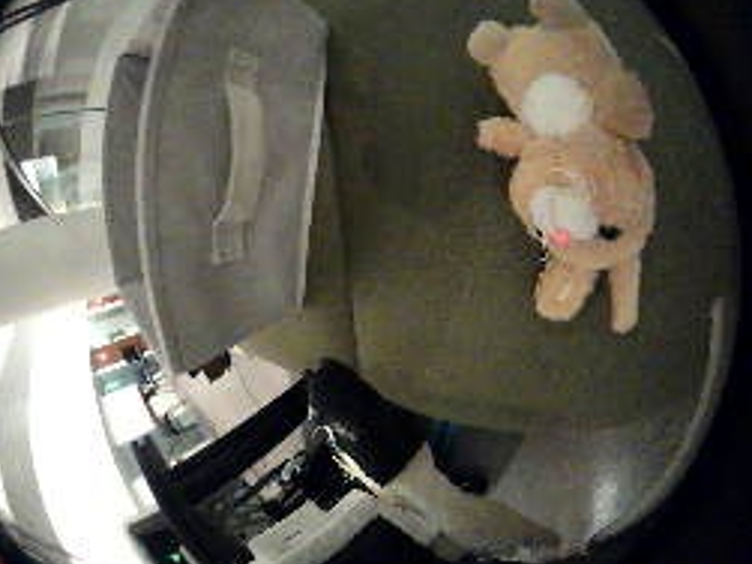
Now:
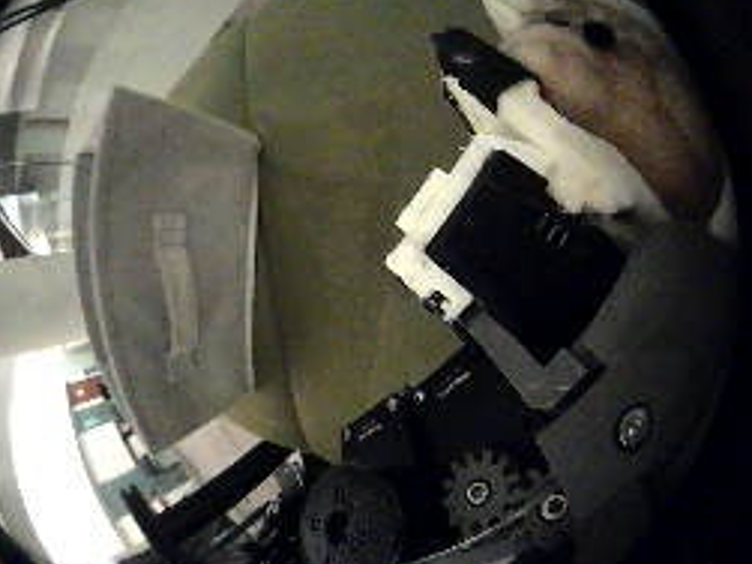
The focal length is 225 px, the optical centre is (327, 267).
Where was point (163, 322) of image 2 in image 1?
[216, 171]
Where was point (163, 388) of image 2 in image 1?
[203, 274]
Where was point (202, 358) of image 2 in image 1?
[253, 243]
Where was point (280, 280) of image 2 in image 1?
[353, 153]
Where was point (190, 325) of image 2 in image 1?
[247, 188]
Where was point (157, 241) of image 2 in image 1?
[227, 72]
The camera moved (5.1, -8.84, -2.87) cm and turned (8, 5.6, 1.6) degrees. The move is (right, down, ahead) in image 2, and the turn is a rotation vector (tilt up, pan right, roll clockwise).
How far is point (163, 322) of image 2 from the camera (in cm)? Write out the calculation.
Same point in image 1: (216, 171)
Lens distortion: too large to triangulate
Depth by eye ≈ 16.0 cm
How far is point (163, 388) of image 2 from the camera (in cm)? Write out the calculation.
Same point in image 1: (203, 274)
Lens distortion: too large to triangulate
Depth by eye ≈ 16.2 cm
